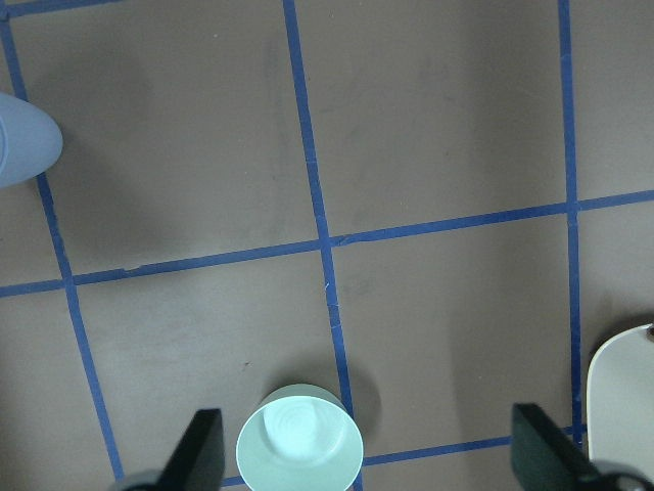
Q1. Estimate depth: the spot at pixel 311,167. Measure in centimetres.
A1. 42.7 cm

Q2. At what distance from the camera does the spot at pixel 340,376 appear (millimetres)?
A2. 472 mm

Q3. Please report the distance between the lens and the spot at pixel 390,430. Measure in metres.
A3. 0.486 m

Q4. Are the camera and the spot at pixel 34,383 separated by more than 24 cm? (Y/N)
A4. Y

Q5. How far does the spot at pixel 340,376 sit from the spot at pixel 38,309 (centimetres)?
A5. 29.5 cm

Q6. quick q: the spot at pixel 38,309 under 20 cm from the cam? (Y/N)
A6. N

